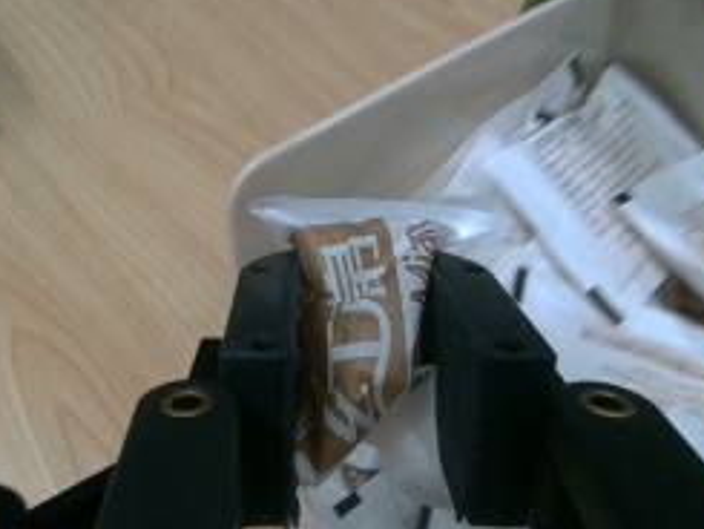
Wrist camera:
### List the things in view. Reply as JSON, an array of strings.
["black gripper jaws", "brown and white packet", "white packets", "white container", "wood-grain surface"]

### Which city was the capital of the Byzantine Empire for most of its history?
Constantinople was its capital for most of its history.

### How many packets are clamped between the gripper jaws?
There is one packet between the jaws.

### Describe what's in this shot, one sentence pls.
A black two-jaw gripper holds a small brown and white wrapped packet over a white container of similar packets on a light wood-grain surface.

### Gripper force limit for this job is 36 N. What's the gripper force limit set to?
The gripper force limit is 36 N.

### Camera distance of the brown-and-white sachet at 352,326, in inches?
About 3.7 inches from the camera.

### does the spot at 35,217 sit further than 20 inches away from the lens
Reply YES or NO.
NO

